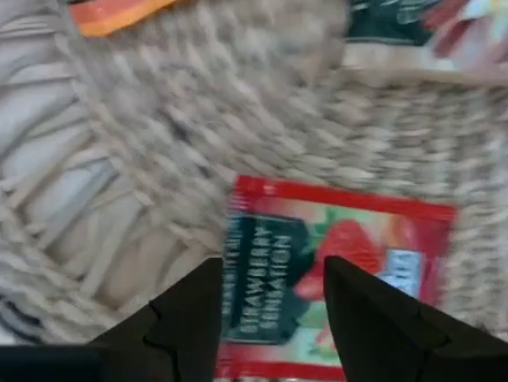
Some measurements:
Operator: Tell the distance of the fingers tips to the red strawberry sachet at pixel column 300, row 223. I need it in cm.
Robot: About 2.2 centimeters.
